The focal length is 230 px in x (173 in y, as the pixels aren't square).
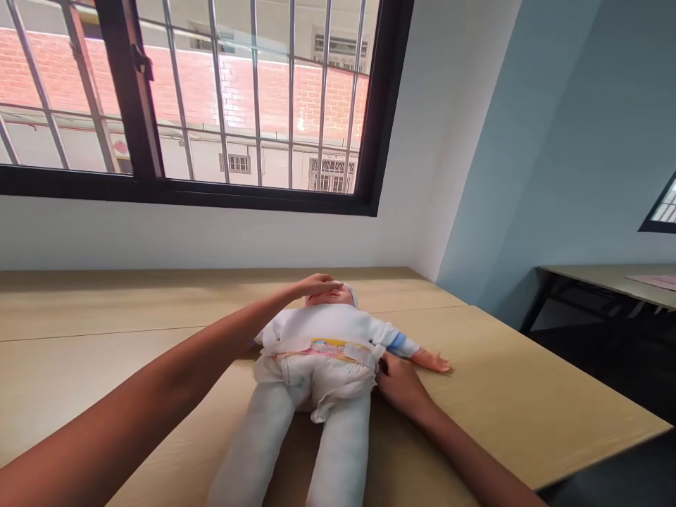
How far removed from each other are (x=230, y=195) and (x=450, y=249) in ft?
2.63

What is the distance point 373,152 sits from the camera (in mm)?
801

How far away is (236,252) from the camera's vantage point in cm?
90.6

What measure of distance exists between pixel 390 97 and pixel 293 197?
0.53 m

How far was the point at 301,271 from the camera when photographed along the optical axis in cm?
97.2

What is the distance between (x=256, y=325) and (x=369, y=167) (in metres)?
0.78

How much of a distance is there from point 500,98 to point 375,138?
15.16 inches

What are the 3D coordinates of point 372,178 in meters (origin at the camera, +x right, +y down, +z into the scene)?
(0.130, -0.371, 0.840)

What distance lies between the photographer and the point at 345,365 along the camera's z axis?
301 millimetres

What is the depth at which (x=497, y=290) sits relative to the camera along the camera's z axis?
0.99m

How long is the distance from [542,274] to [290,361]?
1.54 metres

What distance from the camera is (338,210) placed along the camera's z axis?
2.893 ft

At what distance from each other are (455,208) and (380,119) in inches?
18.58

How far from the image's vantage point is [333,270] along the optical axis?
0.96 metres

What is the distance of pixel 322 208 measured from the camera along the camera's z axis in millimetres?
869

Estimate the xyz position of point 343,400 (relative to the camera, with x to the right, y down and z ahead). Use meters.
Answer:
(0.008, 0.228, 0.273)

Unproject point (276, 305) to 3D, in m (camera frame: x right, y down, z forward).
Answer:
(-0.087, 0.100, 0.344)

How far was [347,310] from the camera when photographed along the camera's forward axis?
44.7 centimetres

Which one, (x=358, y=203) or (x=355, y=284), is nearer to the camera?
(x=355, y=284)
